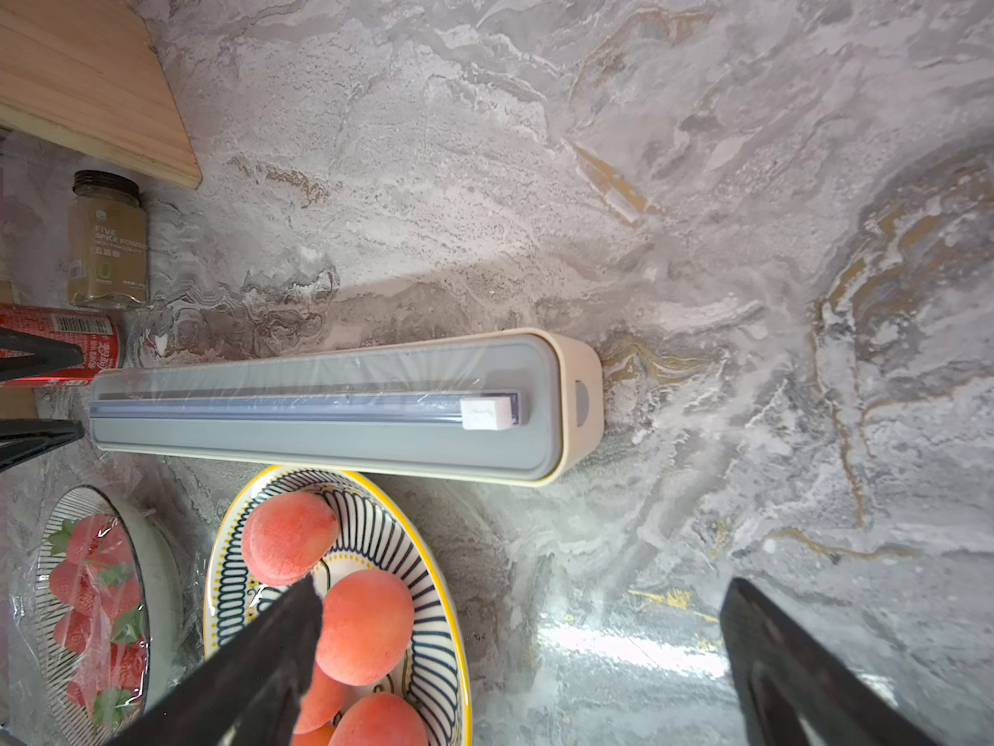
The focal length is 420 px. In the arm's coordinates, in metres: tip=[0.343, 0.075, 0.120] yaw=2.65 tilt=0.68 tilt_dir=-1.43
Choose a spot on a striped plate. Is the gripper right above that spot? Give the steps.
Striped plate: pixel (379, 539)
Spot straight below the gripper: (619, 499)
Offset right in the image ≈ -0.138 m
Offset up in the image ≈ -0.034 m
Image right, in the arm's axes = (cos(yaw), sin(yaw)) = (cos(2.65), sin(2.65)) = (-0.882, 0.472)
Image up, in the arm's axes = (-sin(yaw), cos(yaw)) = (-0.472, -0.882)
Move = offset right × image right + offset up × image up = -0.138 × (-0.882, 0.472) + (-0.034) × (-0.472, -0.882) = (0.138, -0.035) m
Goal = tip + move = (0.343, 0.075) + (0.138, -0.035) = (0.481, 0.040) m
Length of the move = √(0.138² + (-0.035)²) = 0.142 m
Lined up (within 0.02 m)? 0.142 ≥ 0.02, so no
